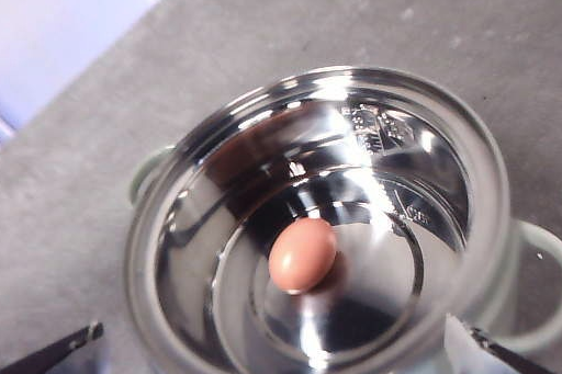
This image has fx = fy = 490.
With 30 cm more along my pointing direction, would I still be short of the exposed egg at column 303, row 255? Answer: Nope.
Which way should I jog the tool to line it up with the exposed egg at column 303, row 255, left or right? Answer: Right.
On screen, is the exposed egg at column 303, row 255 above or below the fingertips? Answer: Above.
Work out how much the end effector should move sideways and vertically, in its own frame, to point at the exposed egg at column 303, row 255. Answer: Right 1.5 cm; down 5.7 cm.
